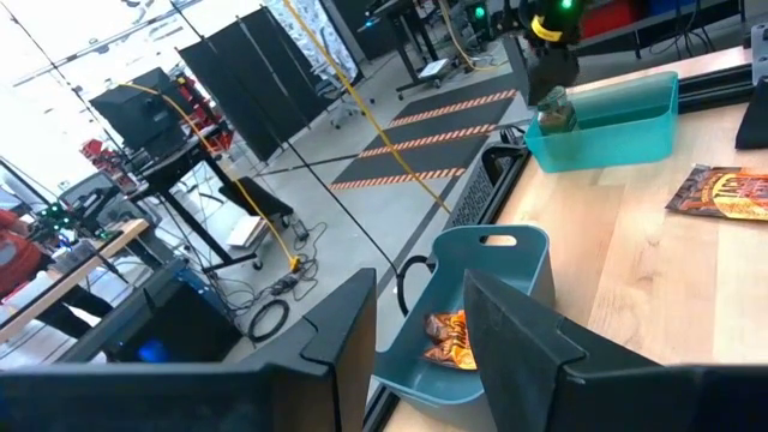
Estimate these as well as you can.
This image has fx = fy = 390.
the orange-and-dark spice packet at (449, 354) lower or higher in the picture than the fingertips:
lower
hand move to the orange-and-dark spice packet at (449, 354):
right by 54 millimetres, then down by 214 millimetres, then forward by 235 millimetres
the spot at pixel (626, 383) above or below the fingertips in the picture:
below
